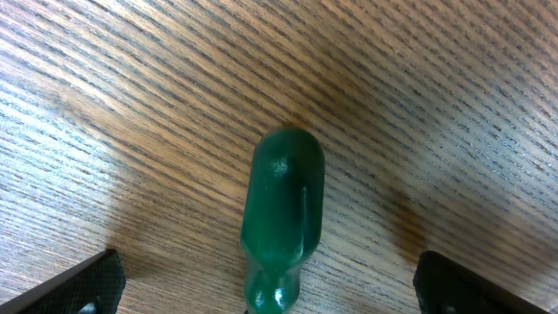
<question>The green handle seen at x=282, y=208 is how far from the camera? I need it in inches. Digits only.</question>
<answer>2.7</answer>
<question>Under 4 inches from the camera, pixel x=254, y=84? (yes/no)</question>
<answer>Yes.</answer>
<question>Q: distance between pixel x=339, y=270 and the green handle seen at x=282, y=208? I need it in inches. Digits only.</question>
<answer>1.8</answer>
